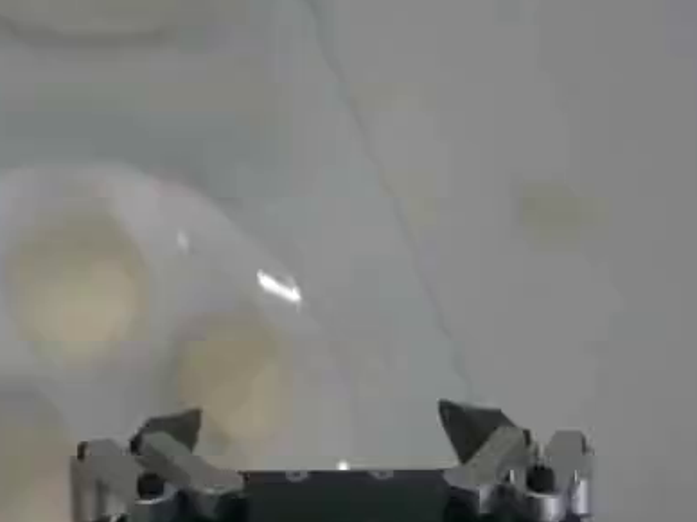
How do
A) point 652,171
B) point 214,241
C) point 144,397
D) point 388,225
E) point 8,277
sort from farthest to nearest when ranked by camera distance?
point 388,225 > point 652,171 > point 214,241 > point 144,397 > point 8,277

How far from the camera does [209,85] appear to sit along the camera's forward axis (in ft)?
1.59

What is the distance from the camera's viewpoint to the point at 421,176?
0.59 m

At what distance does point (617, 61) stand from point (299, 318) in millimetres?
314

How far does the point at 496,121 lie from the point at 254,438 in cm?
34.8

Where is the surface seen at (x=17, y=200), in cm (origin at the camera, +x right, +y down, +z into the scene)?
(-18.6, -3.4, 31.3)

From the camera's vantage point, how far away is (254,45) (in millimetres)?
548

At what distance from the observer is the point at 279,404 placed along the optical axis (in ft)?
1.33

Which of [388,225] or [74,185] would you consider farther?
[388,225]

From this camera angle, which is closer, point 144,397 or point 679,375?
point 144,397

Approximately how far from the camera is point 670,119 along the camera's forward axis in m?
0.45

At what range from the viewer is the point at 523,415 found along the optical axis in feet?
1.84

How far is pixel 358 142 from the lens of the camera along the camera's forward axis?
1.992 feet

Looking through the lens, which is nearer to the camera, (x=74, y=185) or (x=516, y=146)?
(x=74, y=185)

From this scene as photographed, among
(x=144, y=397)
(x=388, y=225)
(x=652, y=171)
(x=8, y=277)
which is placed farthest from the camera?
(x=388, y=225)

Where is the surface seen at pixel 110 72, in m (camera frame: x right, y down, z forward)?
(-0.175, -0.138, 0.418)

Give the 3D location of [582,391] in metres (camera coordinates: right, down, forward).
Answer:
(0.202, 0.114, 0.522)

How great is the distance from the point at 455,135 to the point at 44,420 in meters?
0.43

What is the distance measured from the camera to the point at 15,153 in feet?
1.12

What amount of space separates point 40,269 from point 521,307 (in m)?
0.41

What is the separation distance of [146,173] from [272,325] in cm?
14.1

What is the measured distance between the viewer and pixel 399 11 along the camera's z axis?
1.924 ft

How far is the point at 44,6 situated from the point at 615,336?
0.49 meters
